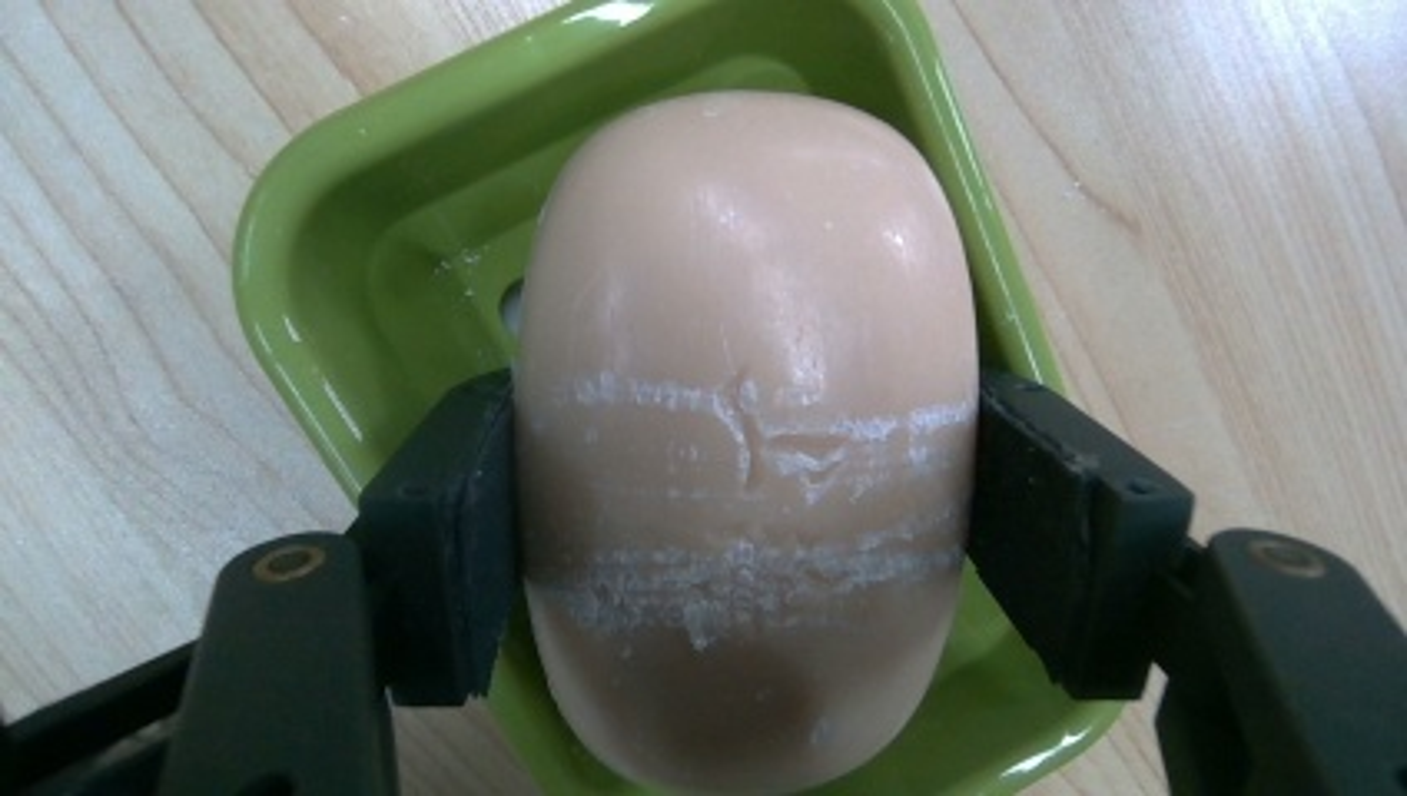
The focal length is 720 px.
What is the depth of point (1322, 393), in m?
0.16
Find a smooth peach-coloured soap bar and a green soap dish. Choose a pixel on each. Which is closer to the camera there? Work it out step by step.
Smooth peach-coloured soap bar: pixel (748, 339), depth: about 7.1 cm
Green soap dish: pixel (383, 240), depth: about 10.5 cm
Depths: 7.1 < 10.5
Answer: smooth peach-coloured soap bar
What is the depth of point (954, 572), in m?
0.09
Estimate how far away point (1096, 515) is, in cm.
7.0
